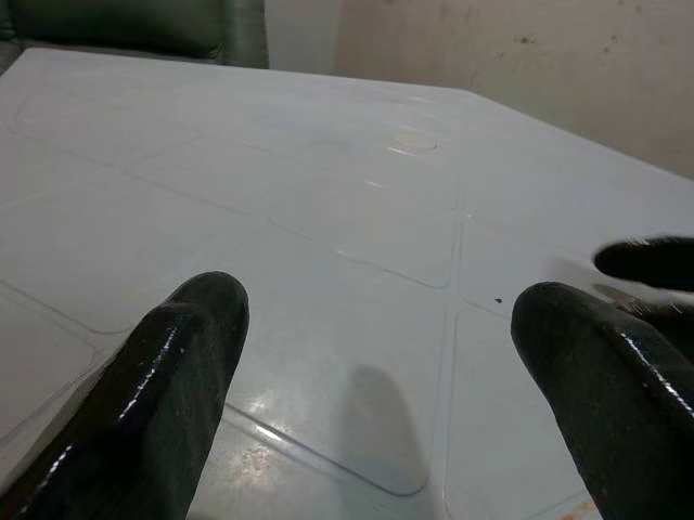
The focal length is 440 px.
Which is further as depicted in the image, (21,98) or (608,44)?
(608,44)

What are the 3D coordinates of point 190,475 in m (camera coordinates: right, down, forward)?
(-0.028, 0.038, 0.075)

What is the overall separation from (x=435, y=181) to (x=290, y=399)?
25.2cm

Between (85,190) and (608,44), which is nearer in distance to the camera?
(85,190)

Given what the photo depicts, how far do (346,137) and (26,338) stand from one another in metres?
0.334

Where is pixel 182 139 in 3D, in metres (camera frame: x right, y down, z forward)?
(-0.134, -0.092, 0.345)

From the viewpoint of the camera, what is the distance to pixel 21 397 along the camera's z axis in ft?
0.389

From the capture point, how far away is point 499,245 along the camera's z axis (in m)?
0.257

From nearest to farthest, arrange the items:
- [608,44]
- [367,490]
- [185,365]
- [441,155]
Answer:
[185,365] < [367,490] < [441,155] < [608,44]

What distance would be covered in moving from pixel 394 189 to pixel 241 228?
127mm

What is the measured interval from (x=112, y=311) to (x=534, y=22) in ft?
3.698

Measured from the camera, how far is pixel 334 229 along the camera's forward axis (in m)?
0.242

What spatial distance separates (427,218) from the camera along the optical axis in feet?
0.905

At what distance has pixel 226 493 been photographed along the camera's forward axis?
0.342ft

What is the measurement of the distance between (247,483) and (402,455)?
42 mm

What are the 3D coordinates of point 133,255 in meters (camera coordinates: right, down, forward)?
(-0.095, -0.001, 0.189)

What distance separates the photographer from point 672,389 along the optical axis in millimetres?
61

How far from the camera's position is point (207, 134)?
0.363 m

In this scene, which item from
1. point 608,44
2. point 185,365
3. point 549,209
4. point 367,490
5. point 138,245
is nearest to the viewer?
point 185,365

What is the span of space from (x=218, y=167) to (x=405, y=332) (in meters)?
0.192

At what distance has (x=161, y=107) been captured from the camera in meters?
0.420

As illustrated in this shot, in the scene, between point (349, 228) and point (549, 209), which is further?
point (549, 209)

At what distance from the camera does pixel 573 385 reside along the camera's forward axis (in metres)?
0.080
